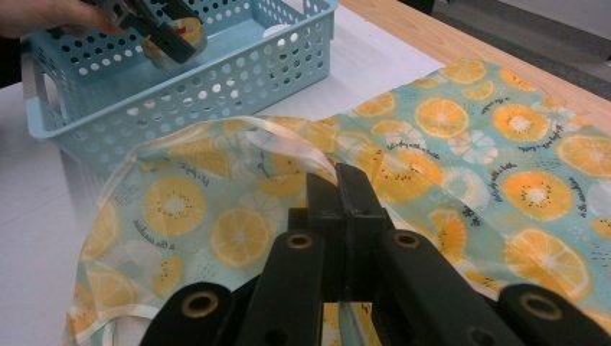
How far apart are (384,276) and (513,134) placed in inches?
11.02

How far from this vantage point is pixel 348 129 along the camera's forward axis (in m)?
0.308

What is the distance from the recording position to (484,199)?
0.249m

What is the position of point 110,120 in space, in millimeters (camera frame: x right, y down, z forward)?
(-160, -44, 256)

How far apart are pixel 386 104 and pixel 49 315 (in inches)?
13.46

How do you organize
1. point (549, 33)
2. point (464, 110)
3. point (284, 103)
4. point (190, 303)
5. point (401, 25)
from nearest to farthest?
point (190, 303) < point (464, 110) < point (284, 103) < point (401, 25) < point (549, 33)

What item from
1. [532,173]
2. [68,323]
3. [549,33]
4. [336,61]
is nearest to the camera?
[68,323]

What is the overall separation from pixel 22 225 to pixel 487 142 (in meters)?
0.438

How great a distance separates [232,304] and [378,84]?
1.105 ft

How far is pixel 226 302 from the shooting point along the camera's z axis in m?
0.057

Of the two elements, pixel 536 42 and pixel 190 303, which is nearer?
pixel 190 303

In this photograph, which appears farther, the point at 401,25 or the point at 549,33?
the point at 549,33

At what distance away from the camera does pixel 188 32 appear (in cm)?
33.7

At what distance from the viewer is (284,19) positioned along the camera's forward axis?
408 millimetres

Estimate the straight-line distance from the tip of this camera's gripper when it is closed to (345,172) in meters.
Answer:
0.011

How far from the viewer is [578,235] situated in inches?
8.85

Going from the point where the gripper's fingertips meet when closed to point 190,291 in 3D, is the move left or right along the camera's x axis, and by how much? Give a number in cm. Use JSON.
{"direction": "left", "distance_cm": 3.1}

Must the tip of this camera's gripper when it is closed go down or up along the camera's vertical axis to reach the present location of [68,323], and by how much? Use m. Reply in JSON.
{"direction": "down", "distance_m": 0.096}

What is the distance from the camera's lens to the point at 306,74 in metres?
0.344

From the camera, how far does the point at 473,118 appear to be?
29.9 centimetres

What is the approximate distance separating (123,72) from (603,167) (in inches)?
20.93

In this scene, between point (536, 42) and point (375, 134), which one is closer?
point (375, 134)

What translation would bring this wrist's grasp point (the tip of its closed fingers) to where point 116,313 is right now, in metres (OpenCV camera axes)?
(-0.139, 0.088, 0.101)

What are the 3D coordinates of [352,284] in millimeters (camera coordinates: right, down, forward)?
(12, 29, 81)

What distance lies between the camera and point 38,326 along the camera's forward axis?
0.235 meters

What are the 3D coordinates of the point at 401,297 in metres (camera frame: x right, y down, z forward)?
(0.018, 0.024, 0.059)

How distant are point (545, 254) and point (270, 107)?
10.95 inches
